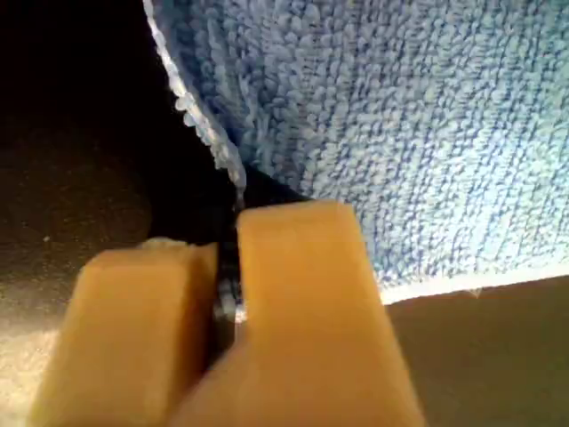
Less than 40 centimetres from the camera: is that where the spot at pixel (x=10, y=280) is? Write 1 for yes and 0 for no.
1
